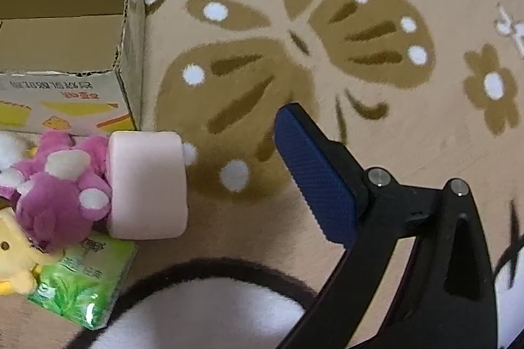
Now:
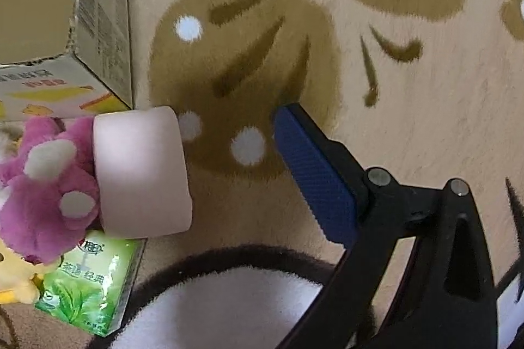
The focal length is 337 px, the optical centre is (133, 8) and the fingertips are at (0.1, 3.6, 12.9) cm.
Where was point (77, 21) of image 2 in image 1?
[122, 47]
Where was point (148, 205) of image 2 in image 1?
[152, 207]
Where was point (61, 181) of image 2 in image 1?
[80, 181]
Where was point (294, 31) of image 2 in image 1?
[281, 87]
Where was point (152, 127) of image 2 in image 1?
[163, 145]
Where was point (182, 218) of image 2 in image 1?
[178, 224]
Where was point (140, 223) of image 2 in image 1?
[143, 222]
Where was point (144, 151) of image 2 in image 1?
[153, 163]
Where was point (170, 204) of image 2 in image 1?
[171, 210]
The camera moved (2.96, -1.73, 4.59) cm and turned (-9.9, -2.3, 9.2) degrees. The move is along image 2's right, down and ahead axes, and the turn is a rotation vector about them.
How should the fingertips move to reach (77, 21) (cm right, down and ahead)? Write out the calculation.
Match in image 1: (122, 47)
Lens distortion: small
With the camera's turn undone = (122, 47) rotated by (9.9, 2.3, -9.2) degrees = (137, -11)
Parallax in x = 137 − 77 = 60 px
Pixels from centre = 137 − 133 = 4 px
Depth = (focal length × move right − pixels from centre × move ahead) / parallax = (337 × 2.96 − 4 × 4.59) / 60 = (997.52 − 18.36) / 60 = 979.16 / 60 = 16.3 cm
Right of the camera = (x − centre x) × depth / focal length = (77 − 133) × 16.3 / 337 = -2.7 cm
Down from the camera = (y − centre y) × depth / focal length = (21 − 8) × 16.3 / 337 = 0.6 cm
From the fingertips = (right, down, depth) − fingertips = (-2.7, 0.6, 16.3) − (0.1, 3.6, 12.9) = (-2.8, -3.0, 3.4) cm
If I closed now, would that point be between the fingertips? no
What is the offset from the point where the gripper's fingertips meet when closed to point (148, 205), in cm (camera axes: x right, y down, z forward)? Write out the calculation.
Match in image 1: (152, 207)
Lens distortion: large, but it has little effect on this depth
With the camera's turn undone = (152, 207) rotated by (9.9, 2.3, -9.2) degrees = (188, 130)
Parallax in y = 130 − 205 = -75 px
Pixels from centre = 130 − 8 = 122 px
Depth = (focal length × move down − pixels from centre × move ahead) / parallax = (337 × (-1.73) − 122 × 4.59) / (-75) = (-583.01 − 559.98) / (-75) = -1142.99 / (-75) = 15.2 cm
Right of the camera ≈ 0.8 cm
Down from the camera ≈ 10.1 cm
From the fingertips = (right, down, depth) − fingertips = (0.8, 10.1, 15.2) − (0.1, 3.6, 12.9) = (0.7, 6.5, 2.3) cm
If I closed now, would that point be between the fingertips? no
